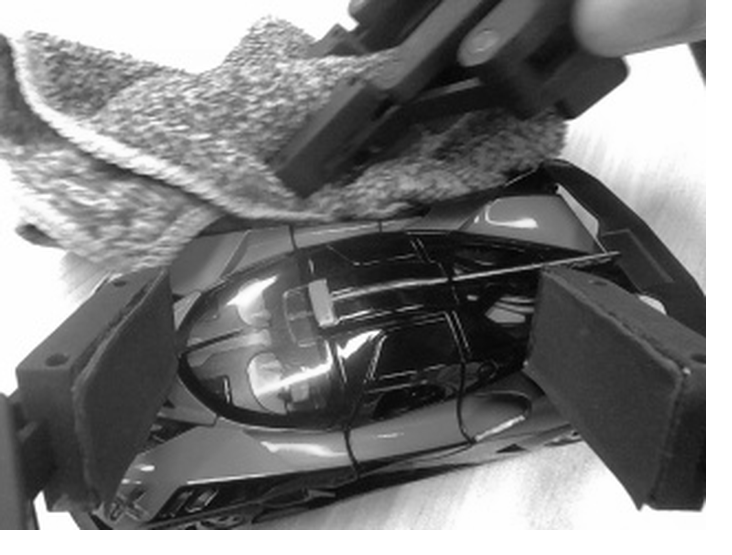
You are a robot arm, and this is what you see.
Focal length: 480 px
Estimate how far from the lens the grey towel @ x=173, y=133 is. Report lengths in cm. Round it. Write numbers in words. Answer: Eleven centimetres
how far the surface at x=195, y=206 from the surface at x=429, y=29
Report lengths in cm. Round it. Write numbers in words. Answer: Six centimetres
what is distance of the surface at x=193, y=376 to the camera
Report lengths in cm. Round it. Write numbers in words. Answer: Nine centimetres
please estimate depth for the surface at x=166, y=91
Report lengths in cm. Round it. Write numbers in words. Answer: Twelve centimetres
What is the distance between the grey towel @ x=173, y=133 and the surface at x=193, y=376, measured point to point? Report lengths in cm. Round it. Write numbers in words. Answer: Six centimetres
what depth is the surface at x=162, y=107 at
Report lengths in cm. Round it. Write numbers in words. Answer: Eleven centimetres
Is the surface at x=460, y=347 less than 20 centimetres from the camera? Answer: Yep
